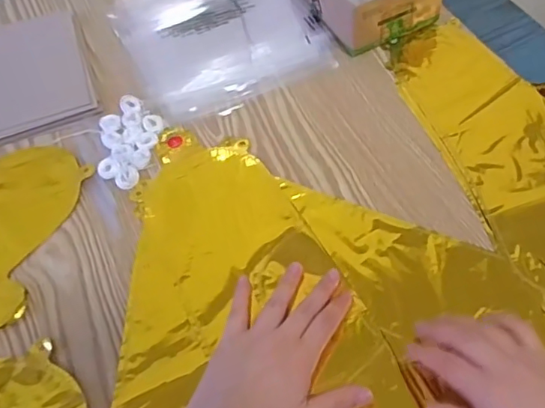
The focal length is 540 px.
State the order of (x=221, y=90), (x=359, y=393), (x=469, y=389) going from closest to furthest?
(x=469, y=389)
(x=359, y=393)
(x=221, y=90)

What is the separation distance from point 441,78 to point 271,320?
33.1cm

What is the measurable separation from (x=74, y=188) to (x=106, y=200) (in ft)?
0.13

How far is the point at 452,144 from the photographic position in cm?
52.8

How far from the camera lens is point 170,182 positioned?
54.4 cm

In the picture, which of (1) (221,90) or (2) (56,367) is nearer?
(2) (56,367)

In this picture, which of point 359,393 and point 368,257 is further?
point 368,257

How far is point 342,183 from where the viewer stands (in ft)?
1.71

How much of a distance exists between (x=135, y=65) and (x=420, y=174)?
350mm

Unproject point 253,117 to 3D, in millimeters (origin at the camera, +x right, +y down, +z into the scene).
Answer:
(-18, -93, 580)

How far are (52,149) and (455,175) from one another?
406 millimetres

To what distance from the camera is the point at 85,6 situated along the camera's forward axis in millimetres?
717

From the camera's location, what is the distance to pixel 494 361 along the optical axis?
364 mm

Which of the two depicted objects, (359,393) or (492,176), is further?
(492,176)

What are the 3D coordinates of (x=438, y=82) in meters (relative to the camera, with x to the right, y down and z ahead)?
(0.186, -0.136, 0.576)

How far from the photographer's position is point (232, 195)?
527 mm

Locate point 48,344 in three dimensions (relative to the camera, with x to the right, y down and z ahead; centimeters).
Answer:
(-17.4, 11.1, 47.3)

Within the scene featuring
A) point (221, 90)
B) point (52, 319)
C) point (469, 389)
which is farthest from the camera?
point (221, 90)

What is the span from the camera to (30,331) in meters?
0.49

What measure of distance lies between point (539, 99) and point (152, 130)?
41.1cm

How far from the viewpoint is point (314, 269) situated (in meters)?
0.49

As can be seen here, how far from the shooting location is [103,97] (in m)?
0.62

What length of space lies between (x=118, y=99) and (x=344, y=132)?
246 millimetres
